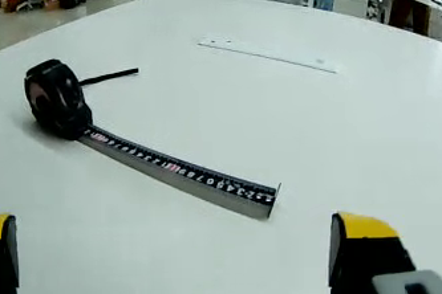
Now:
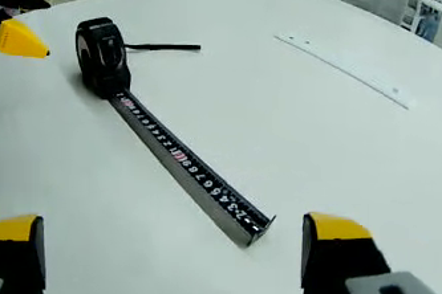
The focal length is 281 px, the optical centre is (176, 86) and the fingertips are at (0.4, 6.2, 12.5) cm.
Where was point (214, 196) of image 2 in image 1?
[221, 189]
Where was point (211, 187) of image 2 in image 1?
[214, 183]
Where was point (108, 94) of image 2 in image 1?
[76, 134]
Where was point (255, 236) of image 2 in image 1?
[272, 207]
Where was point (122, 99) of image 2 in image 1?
[92, 135]
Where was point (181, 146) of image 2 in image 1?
[169, 159]
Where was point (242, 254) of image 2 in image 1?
[261, 225]
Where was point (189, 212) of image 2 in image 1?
[197, 209]
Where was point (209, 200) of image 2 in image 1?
[217, 194]
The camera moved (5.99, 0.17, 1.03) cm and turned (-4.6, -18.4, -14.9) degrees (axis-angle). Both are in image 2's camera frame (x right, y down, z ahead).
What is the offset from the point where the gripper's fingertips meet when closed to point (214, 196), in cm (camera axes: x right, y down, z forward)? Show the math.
Match in image 1: (221, 189)
Lens distortion: small
Without the rotation = (221, 189) rotated by (4.6, 18.4, 14.9) degrees = (290, 193)
Shift in x = 290 − 214 = 76 px
Pixels from centre = 290 − 176 = 114 px
Depth = (focal length × move right − pixels from centre × move ahead) / shift = (281 × 5.99 − 114 × 1.03) / 76 = (1683.19 − 117.42) / 76 = 1565.77 / 76 = 20.6 cm
Right of the camera ≈ 3.0 cm
Down from the camera ≈ 8.5 cm
Offset = (right, down, depth) − fingertips = (3.0, 8.5, 20.6) − (0.4, 6.2, 12.5) = (2.6, 2.3, 8.1) cm
Between the fingers? no
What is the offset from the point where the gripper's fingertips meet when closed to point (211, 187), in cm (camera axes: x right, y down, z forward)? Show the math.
Match in image 1: (214, 183)
Lens distortion: small
Without the rotation = (214, 183) rotated by (4.6, 18.4, 14.9) degrees = (284, 184)
Shift in x = 284 − 211 = 73 px
Pixels from centre = 284 − 176 = 108 px
Depth = (focal length × move right − pixels from centre × move ahead) / shift = (281 × 5.99 − 108 × 1.03) / 73 = (1683.19 − 111.24) / 73 = 1571.95 / 73 = 21.5 cm
Right of the camera ≈ 2.9 cm
Down from the camera ≈ 8.1 cm
Offset = (right, down, depth) − fingertips = (2.9, 8.1, 21.5) − (0.4, 6.2, 12.5) = (2.5, 1.9, 9.0) cm
Between the fingers? no
